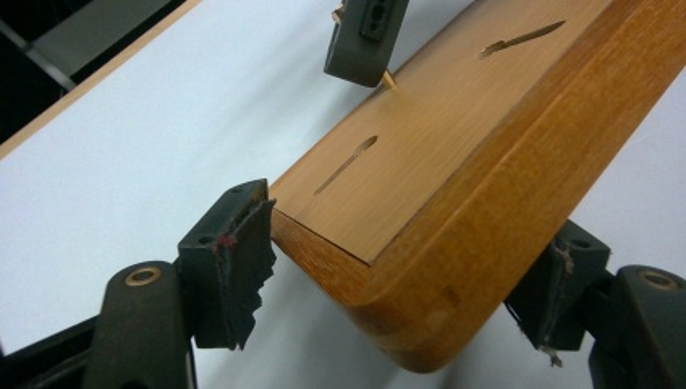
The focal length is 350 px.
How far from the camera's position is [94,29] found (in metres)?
1.283

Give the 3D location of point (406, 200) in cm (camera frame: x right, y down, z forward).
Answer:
(1.3, 0.1, 7.5)

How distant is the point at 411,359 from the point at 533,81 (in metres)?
0.062

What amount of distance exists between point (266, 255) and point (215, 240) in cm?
2.4

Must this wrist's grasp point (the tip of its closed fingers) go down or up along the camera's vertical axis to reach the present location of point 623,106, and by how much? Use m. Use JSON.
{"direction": "up", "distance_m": 0.019}

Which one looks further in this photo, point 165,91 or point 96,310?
point 165,91

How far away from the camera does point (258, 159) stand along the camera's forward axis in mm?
201

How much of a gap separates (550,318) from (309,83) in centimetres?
19.4

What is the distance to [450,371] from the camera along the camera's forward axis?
115 millimetres

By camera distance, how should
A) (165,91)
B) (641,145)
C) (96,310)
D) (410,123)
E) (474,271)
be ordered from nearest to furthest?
1. (474,271)
2. (410,123)
3. (641,145)
4. (96,310)
5. (165,91)

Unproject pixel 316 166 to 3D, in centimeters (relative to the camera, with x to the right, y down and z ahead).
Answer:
(-1.2, -1.3, 16.1)

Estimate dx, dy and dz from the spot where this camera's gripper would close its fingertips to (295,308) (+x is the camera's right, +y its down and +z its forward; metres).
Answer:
(-0.029, 0.045, 0.032)

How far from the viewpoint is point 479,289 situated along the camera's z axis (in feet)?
0.200

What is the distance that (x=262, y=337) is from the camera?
5.52 inches

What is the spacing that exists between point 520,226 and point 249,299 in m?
0.063

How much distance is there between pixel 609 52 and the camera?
0.215ft

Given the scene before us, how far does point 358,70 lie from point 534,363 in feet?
0.400

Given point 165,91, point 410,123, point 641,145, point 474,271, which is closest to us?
point 474,271

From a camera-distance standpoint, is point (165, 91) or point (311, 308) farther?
point (165, 91)

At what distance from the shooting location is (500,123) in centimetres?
7.1

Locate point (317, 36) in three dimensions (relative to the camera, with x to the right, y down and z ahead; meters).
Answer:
(-0.019, -0.116, 0.256)

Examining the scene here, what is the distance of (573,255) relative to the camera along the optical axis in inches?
2.66

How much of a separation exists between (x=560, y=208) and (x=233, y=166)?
0.574ft

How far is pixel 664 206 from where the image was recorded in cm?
12.3

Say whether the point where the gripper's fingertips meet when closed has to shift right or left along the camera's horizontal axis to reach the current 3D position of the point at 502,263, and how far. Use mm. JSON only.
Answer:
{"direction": "right", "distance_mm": 18}

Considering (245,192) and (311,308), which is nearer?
(245,192)

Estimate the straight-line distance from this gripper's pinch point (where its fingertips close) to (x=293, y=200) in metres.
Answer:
0.040
